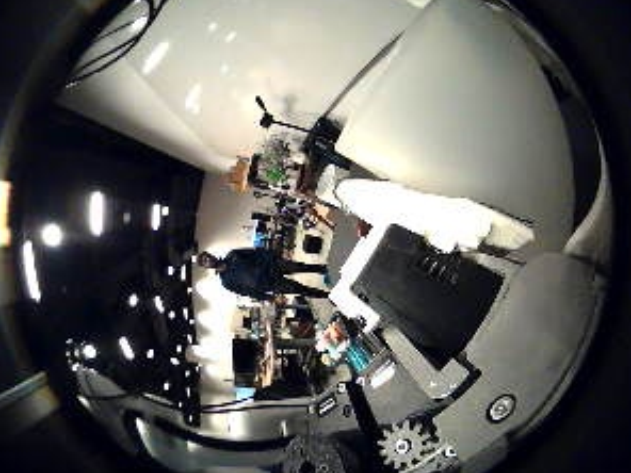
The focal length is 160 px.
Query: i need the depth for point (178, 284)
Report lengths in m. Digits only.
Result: 4.39
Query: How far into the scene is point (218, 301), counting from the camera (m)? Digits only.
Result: 5.46
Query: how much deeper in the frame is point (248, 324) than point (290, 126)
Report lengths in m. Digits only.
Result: 4.43
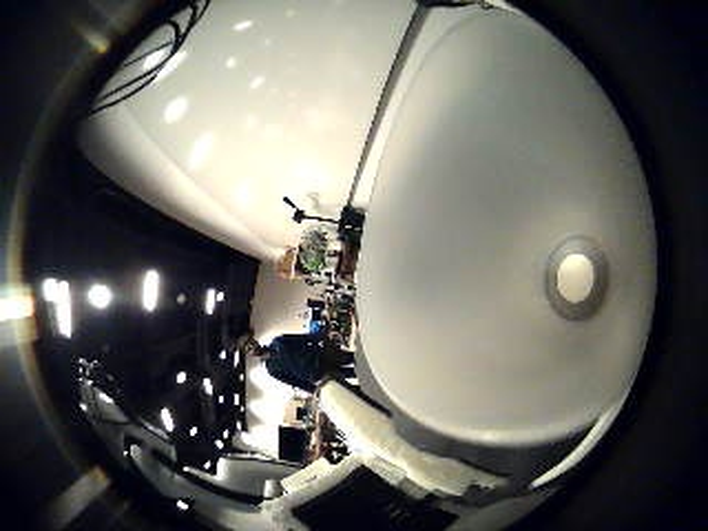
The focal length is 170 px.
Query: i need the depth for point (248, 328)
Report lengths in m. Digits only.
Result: 5.33
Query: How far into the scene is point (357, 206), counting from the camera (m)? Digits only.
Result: 1.22
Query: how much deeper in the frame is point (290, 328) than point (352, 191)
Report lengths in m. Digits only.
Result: 4.42
